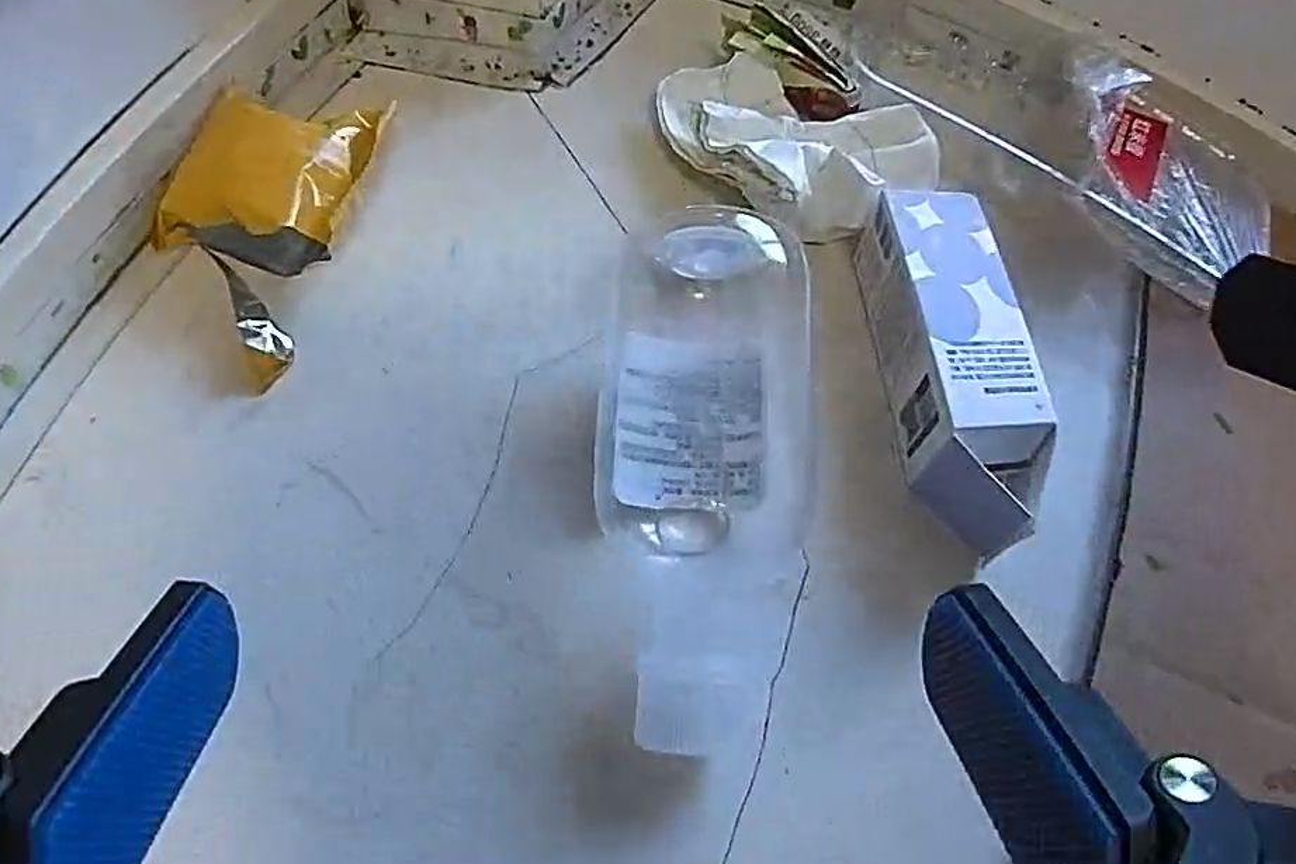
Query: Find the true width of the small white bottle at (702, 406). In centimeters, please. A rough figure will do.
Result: 6
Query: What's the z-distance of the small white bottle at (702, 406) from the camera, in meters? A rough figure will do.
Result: 0.25
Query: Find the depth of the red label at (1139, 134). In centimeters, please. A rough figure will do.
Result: 28
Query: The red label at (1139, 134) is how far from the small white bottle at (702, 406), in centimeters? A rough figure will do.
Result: 21
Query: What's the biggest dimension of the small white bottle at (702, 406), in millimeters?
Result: 140
